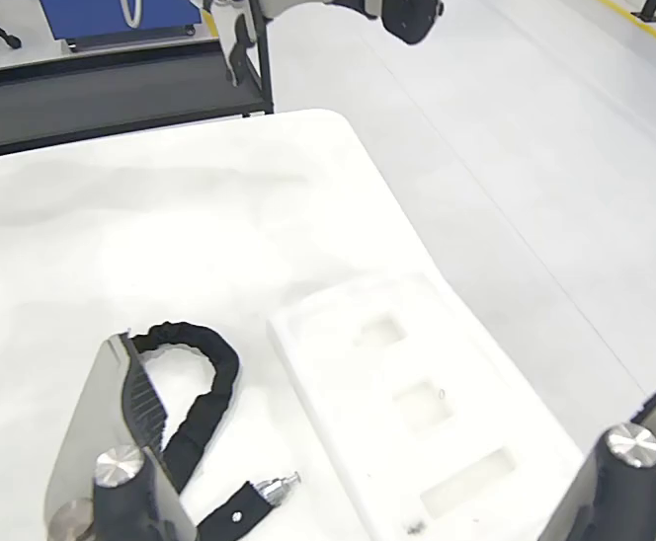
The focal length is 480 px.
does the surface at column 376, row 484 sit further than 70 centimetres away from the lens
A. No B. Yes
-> A. No
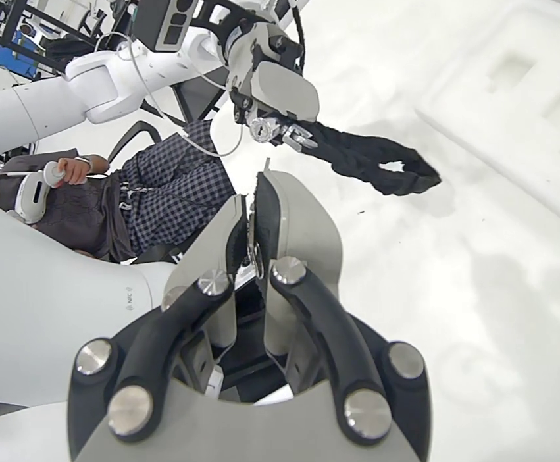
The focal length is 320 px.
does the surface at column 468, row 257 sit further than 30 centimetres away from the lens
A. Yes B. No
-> A. Yes
